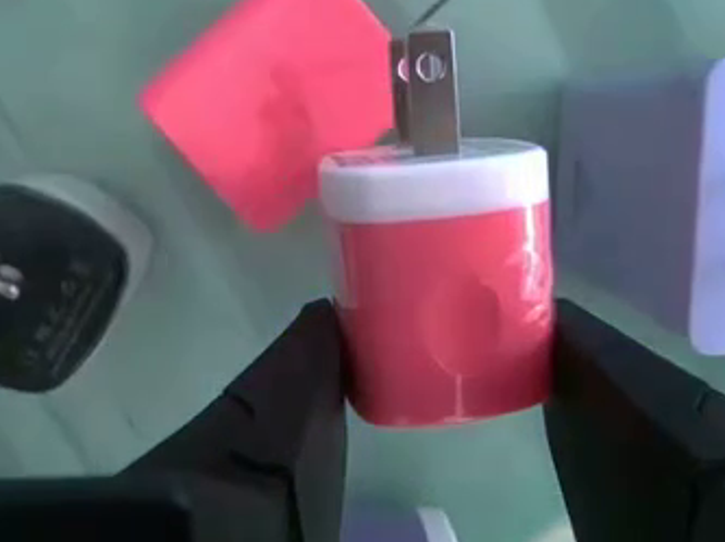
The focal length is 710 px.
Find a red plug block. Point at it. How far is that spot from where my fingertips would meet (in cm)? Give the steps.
Where the fingertips would meet: at (457, 326), depth ≈ 10.9 cm
Red plug block: at (271, 96), depth ≈ 11.0 cm
Ahead = object depth − fingertip depth = 11.0 − 10.9 = 0.1 cm
Right of the fingertips ≈ -2.9 cm
Down from the fingertips ≈ -3.6 cm
Straight-line distance = √(ahead² + right² + down²) = √(0.1² + (-2.9)² + (-3.6)²) = 4.6 cm
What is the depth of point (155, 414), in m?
0.15
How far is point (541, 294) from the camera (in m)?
0.09
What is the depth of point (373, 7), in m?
0.15
